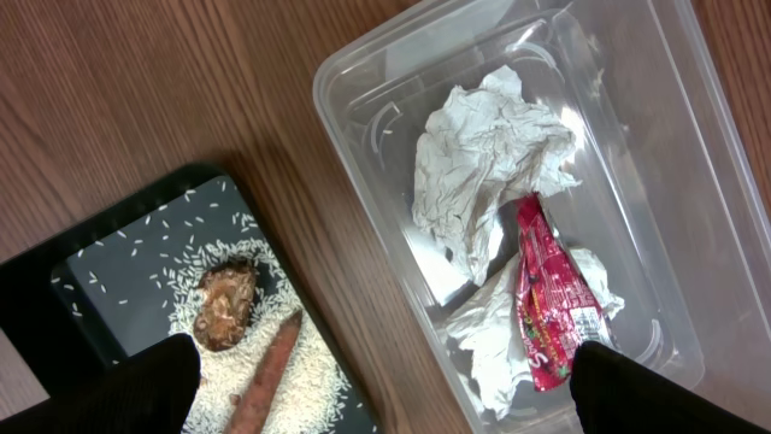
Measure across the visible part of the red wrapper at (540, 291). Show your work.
Actual span ≈ 4.7 cm
Edge pixels: (516, 298), (584, 281)
Span in pixels = √((584 - 516)² + (298 - 281)²) = 70 px
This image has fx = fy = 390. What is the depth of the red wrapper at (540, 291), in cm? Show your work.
Depth = focal length · actual span / span in pixels = 390 · 4.7 / 70 = 26.2 cm
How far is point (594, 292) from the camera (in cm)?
27.6
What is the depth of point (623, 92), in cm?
28.0
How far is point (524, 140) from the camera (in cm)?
28.2
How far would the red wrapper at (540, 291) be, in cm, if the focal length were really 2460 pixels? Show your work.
Depth = focal length · actual span / span in pixels = 2460 · 4.7 / 70 = 165.2 cm
